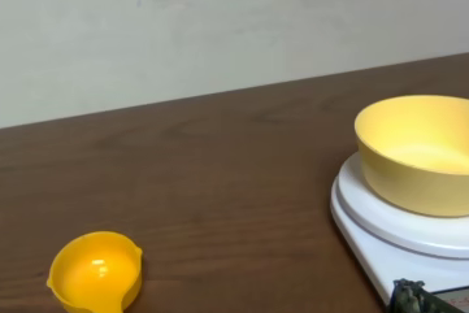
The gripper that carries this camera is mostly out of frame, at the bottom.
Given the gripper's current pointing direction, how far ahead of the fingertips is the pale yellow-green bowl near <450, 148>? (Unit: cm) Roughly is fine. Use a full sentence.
The forward distance from the fingertips along the tool axis to the pale yellow-green bowl is 24 centimetres.
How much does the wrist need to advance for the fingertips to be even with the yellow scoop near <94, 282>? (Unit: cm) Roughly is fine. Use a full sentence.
Along the tool axis, the yellow scoop near <94, 282> sits beyond the tool tip by 17 centimetres.
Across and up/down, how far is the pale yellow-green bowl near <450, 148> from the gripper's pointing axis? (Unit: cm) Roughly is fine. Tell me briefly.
The gripper should go 21 centimetres right and 7 centimetres down.
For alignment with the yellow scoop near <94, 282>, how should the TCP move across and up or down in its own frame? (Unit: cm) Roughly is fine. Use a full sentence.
It's 7 centimetres left and 14 centimetres down in the gripper's frame.
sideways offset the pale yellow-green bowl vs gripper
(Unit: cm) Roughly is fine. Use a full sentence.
The lateral offset of the pale yellow-green bowl from the gripper fingertips is 21 centimetres right.
